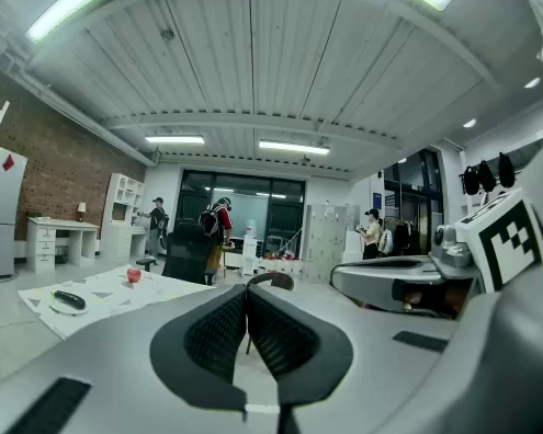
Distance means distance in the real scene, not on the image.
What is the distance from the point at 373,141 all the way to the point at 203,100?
2.829 meters

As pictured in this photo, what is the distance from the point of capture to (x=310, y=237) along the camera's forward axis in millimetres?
3805

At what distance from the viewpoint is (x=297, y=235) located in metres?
4.442

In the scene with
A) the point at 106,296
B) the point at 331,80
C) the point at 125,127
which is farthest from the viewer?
the point at 125,127

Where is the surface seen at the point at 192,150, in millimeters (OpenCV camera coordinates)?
(-1978, -1693, 3692)

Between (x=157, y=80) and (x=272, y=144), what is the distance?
1.955 meters

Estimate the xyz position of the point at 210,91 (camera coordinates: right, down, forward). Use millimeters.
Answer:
(-789, -1724, 1796)

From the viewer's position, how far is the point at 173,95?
1.789 metres

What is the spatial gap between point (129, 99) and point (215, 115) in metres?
1.467

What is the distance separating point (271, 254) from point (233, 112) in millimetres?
3348

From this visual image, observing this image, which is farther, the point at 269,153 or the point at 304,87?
the point at 269,153

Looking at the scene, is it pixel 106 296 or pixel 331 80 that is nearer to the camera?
pixel 106 296

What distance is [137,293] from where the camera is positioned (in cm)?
58.5

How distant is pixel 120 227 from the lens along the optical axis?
2.508 m

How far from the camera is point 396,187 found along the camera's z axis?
5.094 metres

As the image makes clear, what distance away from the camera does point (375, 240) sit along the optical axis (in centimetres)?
351.6

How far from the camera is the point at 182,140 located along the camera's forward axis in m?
2.497

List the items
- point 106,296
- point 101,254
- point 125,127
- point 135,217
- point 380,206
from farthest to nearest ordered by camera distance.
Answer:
point 380,206 → point 135,217 → point 101,254 → point 125,127 → point 106,296

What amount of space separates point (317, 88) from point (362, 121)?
1.016 metres

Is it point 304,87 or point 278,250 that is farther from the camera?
point 278,250

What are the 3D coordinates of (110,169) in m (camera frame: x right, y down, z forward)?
(-3.464, -1.001, 2.493)

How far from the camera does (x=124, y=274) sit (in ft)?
2.326

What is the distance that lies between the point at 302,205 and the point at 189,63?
3.940 metres
